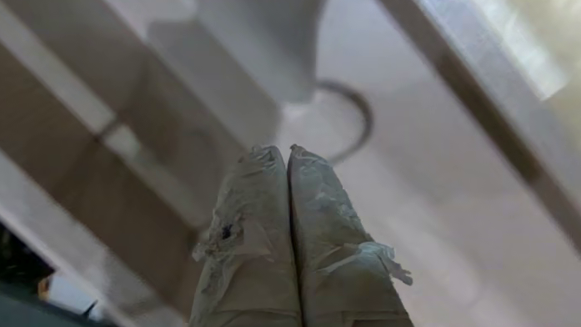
Point <324, 94> is at a depth of 436mm.
The camera is separated from point <76, 142> by 300mm.
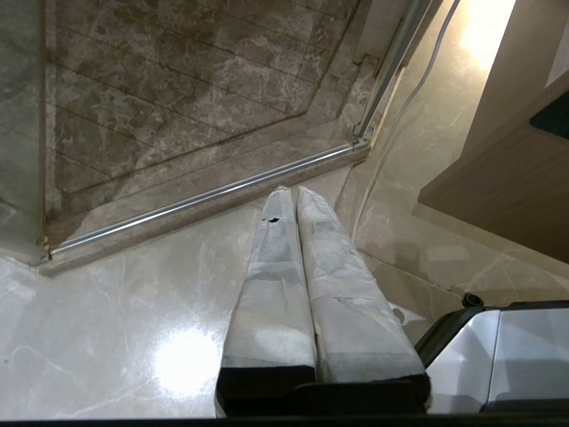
Point <33, 223> is at a depth of 497mm.
The camera is separated from point <565, 367> by 350mm.
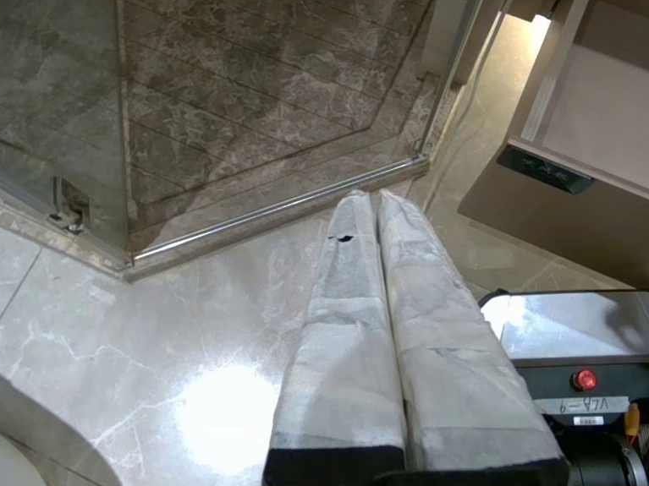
Point <372, 124> is at a depth of 936mm.
The camera is separated from point <481, 37> by 814mm.
